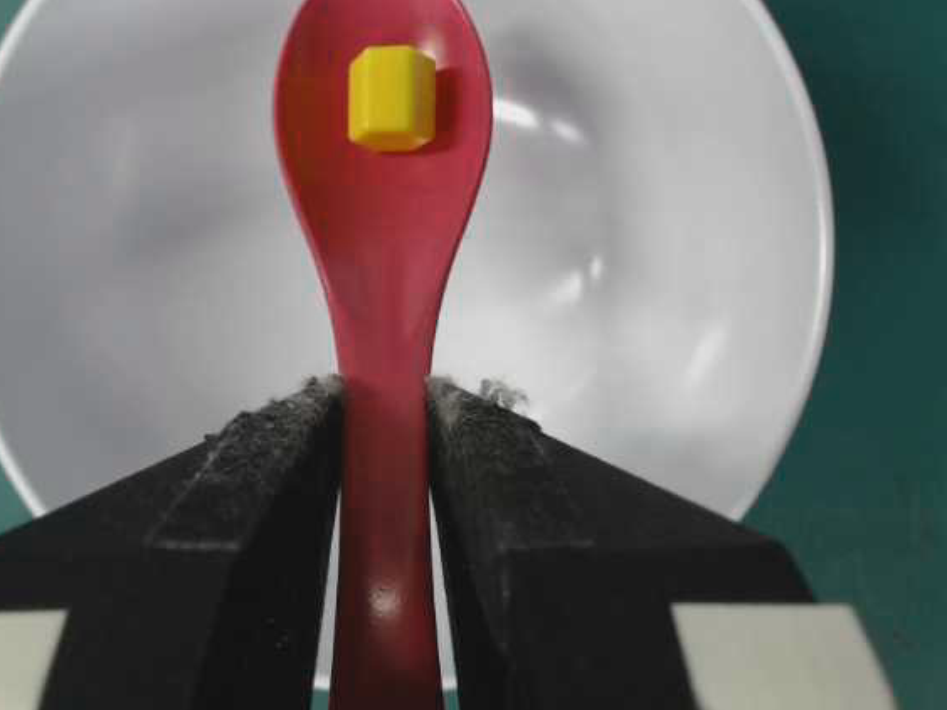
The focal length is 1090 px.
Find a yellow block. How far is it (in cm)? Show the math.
Pixel: (392, 78)
Edges: (391, 46), (391, 150)
Size in the image = 150 - 46 = 104 px
Actual size ≈ 1.6 cm
Depth = focal length × actual size / size in the image = 1090 × 1.6 / 104 = 16.8 cm
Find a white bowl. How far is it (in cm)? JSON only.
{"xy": [641, 278], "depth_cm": 22.7}
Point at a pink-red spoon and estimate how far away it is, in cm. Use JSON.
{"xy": [384, 216], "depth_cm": 17.2}
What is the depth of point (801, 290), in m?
0.179
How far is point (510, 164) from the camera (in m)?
0.245
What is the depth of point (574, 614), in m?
0.079
